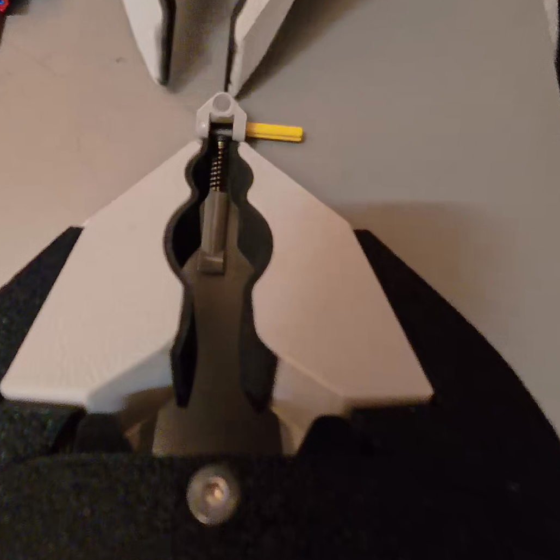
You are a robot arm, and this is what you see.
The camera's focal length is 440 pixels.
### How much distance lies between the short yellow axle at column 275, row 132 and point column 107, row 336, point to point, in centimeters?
Looks like 10 centimetres.

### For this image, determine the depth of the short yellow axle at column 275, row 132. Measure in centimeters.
About 14 centimetres.

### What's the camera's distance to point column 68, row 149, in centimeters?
Roughly 14 centimetres from the viewpoint.

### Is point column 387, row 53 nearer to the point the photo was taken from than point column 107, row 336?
No

